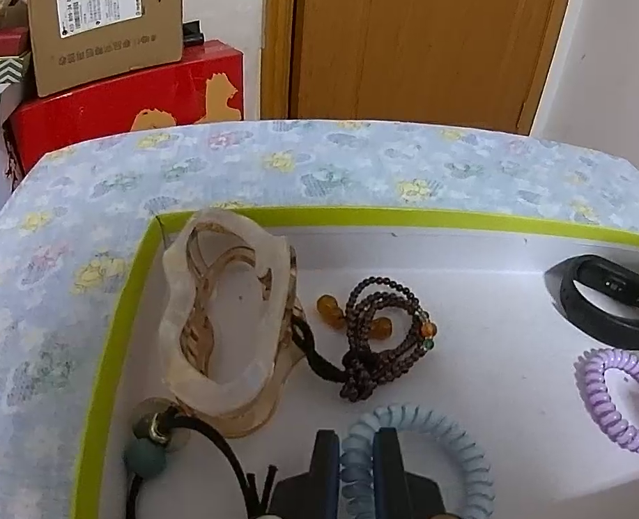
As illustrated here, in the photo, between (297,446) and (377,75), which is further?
(377,75)

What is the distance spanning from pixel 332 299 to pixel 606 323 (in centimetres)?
13.0

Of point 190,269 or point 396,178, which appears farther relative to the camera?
point 396,178

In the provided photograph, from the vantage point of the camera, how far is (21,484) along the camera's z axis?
112mm

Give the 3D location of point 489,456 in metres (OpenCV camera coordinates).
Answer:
(0.060, 0.068, 0.131)

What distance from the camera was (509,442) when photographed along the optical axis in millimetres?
134

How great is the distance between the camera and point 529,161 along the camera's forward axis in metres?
0.335

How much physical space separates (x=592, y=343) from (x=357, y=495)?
0.462 ft

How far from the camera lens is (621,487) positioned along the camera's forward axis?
117 mm

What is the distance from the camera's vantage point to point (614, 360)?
16.0 centimetres

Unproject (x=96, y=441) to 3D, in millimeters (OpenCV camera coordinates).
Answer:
(-66, 49, 104)

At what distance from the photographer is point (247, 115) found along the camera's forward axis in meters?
0.903

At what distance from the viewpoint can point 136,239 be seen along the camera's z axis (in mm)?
221

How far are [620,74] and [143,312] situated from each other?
1.393 m

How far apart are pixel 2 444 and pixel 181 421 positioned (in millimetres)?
86

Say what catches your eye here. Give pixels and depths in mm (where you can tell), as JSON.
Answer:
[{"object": "light blue coil hair tie", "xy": [465, 466]}, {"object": "pale bangle", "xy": [228, 327]}, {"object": "green bead", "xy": [151, 459], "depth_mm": 119}, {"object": "dark bead string", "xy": [381, 334]}]

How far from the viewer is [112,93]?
58.5 cm

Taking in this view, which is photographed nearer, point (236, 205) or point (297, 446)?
point (297, 446)
